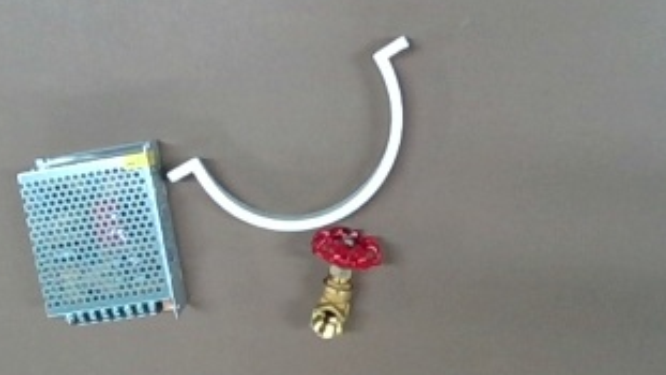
[request] Moving the metal box at 99,228 horizontally to reach the red valve: right or left?
[reply] Right
[request] To put the white curved clip where the metal box at 99,228 is, should it go right or left in the photo?
[reply] Left
[request] Does the metal box at 99,228 measure narrower than 20 cm? Reply YES or NO.
[reply] YES
